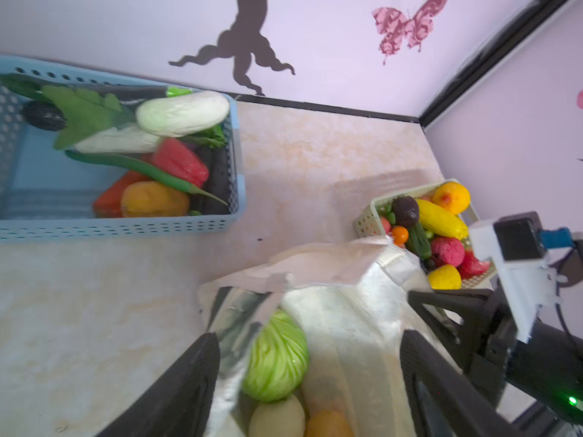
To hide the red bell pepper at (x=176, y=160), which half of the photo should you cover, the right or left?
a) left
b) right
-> a
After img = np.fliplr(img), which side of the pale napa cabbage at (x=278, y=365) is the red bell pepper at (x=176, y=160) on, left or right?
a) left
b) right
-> b
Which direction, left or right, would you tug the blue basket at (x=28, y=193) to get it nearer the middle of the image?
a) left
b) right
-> b
